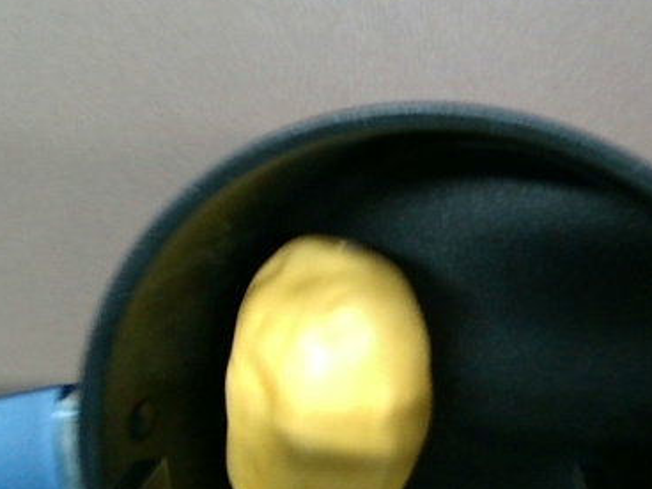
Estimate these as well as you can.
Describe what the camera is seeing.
A blurry close-up of a yellow, potato-like object inside a dark pan with a blue handle, on a pale surface.
Find the distance between the yellow potato at pixel (326, 387) and the camera.
17.9 cm
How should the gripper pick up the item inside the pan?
Gently, from both sides
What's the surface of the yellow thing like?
Shiny with dents and wrinkles
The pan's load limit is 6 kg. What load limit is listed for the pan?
6 kg
Determine the distance from the yellow potato at pixel (326, 387) to the spot at (605, 452).
10.3 cm
